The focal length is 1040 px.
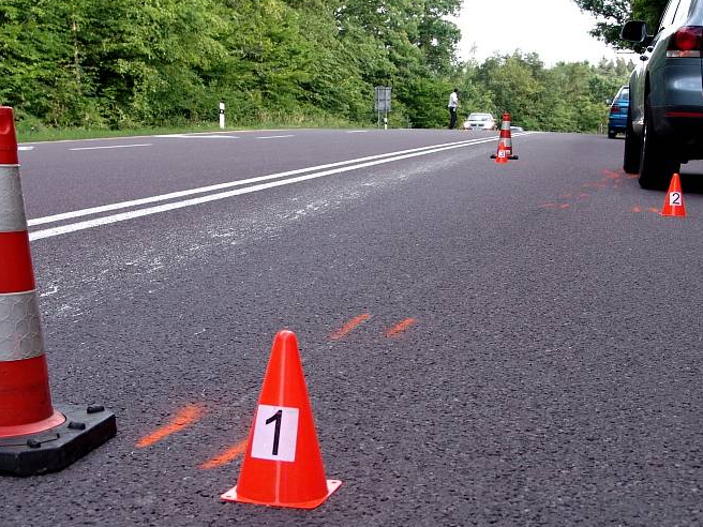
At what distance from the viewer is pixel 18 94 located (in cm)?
2754

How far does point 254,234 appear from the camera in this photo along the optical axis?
268 inches

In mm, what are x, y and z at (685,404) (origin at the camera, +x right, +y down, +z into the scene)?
(1055, 445, 3292)

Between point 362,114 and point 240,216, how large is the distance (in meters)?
56.4

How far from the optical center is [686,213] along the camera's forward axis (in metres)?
8.26

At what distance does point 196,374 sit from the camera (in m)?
3.55

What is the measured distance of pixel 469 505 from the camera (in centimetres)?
247

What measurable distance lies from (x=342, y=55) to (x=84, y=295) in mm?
59308

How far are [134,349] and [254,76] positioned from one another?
42.5m

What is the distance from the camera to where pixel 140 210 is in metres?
7.98

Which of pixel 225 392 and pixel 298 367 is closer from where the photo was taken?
pixel 298 367

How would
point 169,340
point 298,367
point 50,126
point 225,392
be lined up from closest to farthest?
point 298,367 → point 225,392 → point 169,340 → point 50,126

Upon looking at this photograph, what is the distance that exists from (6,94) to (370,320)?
81.9 ft

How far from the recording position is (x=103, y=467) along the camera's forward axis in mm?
2685

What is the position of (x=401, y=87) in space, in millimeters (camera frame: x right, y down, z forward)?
(3525, -12469, 73304)

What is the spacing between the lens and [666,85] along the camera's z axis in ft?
29.1

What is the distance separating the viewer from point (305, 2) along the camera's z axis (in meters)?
55.4

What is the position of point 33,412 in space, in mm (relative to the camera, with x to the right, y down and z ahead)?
(-859, 404, 2824)

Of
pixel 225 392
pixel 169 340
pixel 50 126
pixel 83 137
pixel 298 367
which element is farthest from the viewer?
pixel 50 126

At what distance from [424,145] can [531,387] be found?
16710 millimetres

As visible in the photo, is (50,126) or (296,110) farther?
(296,110)

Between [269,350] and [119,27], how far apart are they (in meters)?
27.7

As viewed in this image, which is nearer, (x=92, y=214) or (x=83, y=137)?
(x=92, y=214)
